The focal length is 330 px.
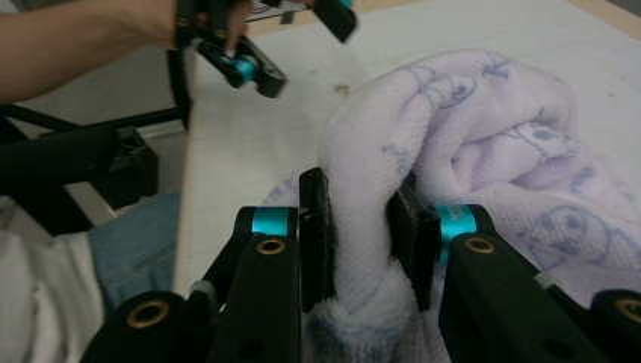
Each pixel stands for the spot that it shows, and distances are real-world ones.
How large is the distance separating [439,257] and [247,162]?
25.3 cm

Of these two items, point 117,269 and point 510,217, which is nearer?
point 510,217

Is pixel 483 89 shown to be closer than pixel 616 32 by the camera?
Yes

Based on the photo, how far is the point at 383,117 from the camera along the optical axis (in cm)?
9.2

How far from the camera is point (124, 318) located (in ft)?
0.177

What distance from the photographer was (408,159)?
3.58 inches

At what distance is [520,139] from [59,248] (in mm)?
443

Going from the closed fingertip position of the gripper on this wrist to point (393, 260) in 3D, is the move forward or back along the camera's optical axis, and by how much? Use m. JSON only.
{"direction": "back", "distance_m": 0.023}

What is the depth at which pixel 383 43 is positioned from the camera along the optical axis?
422mm

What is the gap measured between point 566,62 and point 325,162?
38.4cm

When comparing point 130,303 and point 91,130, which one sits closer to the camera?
point 130,303

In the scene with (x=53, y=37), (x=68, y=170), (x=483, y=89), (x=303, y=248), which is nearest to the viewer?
(x=303, y=248)

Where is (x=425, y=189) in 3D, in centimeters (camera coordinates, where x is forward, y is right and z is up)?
(10.3, 3.3, -0.3)

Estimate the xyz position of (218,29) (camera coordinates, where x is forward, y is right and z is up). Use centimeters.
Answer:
(21.2, -6.6, 9.8)

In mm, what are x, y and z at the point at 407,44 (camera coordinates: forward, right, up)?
(411, 110, 171)

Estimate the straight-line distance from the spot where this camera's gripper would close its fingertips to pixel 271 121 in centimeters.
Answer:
25.0

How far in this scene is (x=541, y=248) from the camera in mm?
96

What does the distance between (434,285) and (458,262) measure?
2.1cm

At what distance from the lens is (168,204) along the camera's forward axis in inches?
15.45

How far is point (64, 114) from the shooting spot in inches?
59.10

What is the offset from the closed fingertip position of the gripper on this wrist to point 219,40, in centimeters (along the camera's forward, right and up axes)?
(10.0, -7.4, 9.8)

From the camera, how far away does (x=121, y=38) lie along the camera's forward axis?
293mm

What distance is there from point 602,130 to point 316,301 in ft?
1.056

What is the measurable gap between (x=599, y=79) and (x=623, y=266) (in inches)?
12.98

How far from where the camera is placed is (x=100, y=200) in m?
1.119

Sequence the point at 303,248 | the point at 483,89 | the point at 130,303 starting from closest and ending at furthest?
the point at 130,303 < the point at 303,248 < the point at 483,89

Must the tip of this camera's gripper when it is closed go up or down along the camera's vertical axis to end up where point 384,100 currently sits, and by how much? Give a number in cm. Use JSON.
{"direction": "up", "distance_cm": 2.9}
